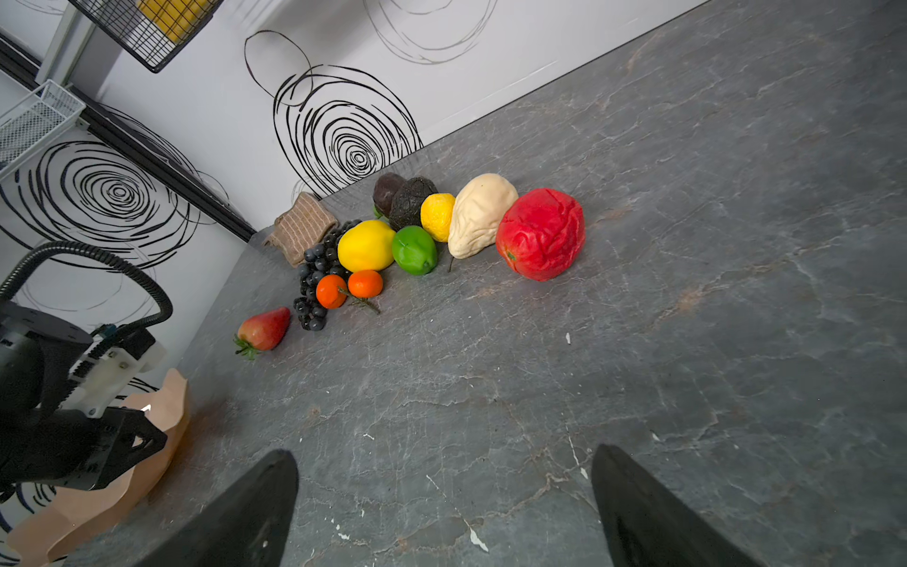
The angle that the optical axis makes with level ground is 44°.
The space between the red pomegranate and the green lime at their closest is 10.5 cm.
